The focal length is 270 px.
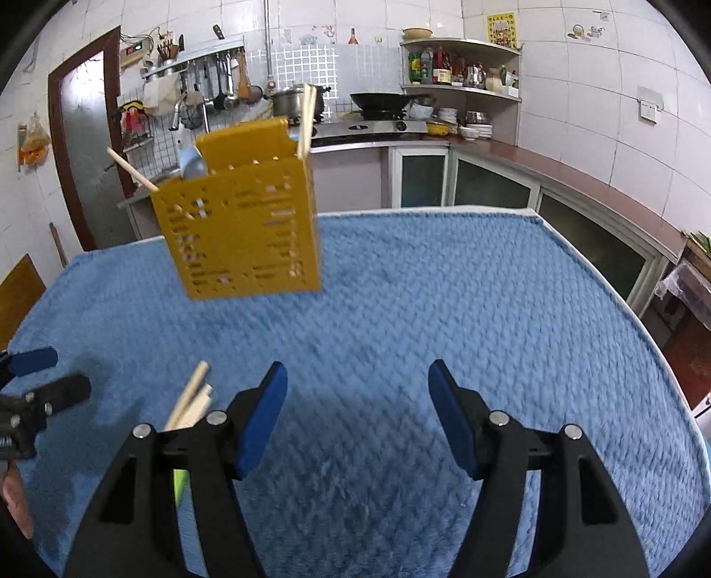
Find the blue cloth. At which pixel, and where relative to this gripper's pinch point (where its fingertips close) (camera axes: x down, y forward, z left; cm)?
(445,289), offset (-4.0, 13.1, -8.6)

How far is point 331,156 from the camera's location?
1040mm

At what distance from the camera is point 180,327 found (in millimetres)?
230

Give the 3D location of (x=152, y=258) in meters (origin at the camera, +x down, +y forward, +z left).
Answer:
(-0.056, 0.349, 0.328)

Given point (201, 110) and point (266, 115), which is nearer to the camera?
point (201, 110)

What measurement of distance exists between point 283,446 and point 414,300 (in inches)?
6.62

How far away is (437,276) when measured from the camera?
0.276 m

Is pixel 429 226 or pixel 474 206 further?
pixel 474 206

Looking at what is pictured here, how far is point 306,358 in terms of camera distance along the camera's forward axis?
20.2cm

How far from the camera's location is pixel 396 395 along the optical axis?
0.571ft

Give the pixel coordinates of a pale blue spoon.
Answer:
(192, 162)

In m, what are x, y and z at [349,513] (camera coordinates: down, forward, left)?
(0.120, 0.113, 0.003)

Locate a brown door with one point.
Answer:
(84, 133)

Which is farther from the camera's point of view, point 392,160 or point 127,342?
point 392,160

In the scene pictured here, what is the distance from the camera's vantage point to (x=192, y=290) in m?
0.255

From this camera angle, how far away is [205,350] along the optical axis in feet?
0.683

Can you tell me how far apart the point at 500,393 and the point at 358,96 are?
1371 millimetres

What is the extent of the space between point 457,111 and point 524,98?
477mm

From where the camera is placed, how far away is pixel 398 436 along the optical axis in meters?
0.151

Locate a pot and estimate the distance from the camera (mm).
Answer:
(289, 99), 951 mm

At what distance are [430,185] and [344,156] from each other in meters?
0.449
